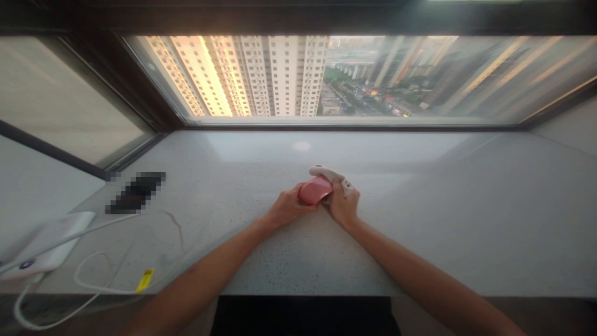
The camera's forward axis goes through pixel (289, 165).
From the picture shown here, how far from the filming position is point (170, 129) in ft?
2.298

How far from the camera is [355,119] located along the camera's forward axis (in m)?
0.770

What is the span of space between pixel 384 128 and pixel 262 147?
605 mm

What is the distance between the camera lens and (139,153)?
57.3 centimetres

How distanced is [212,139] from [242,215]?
509mm

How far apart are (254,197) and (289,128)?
51.2 centimetres

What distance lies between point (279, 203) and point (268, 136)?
0.475m

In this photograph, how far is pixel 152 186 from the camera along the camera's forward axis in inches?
18.58

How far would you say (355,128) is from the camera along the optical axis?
71.6cm

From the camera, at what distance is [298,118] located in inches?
30.76

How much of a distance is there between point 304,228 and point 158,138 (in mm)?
808

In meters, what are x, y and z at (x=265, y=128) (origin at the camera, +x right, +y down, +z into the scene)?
(-0.125, -0.257, 0.750)

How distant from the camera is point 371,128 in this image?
2.324 feet

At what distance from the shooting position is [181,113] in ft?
2.248

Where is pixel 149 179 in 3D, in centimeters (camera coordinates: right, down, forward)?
(-45.5, 5.8, 46.9)

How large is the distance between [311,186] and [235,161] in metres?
0.347

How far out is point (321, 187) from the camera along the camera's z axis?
0.336 meters

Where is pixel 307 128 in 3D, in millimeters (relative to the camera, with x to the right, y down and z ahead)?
(96, -253, 738)
